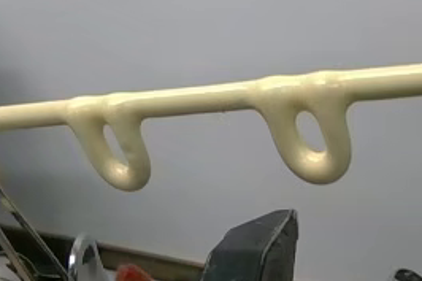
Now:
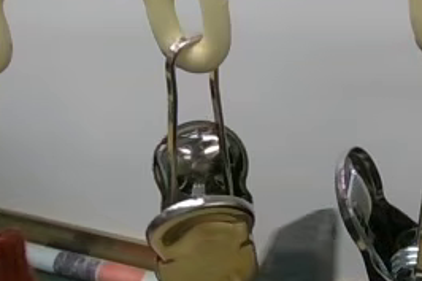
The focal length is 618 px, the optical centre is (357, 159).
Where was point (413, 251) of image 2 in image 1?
moved
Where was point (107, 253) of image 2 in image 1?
out of view
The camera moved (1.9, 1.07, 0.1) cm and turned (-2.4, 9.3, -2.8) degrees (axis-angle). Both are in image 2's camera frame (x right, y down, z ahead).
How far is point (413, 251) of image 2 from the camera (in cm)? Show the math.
In image 1: it moved, so can't triangulate
Depth ≈ 10.8 cm
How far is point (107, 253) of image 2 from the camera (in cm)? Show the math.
In image 1: out of view, so can't triangulate
Depth ≈ 118.2 cm
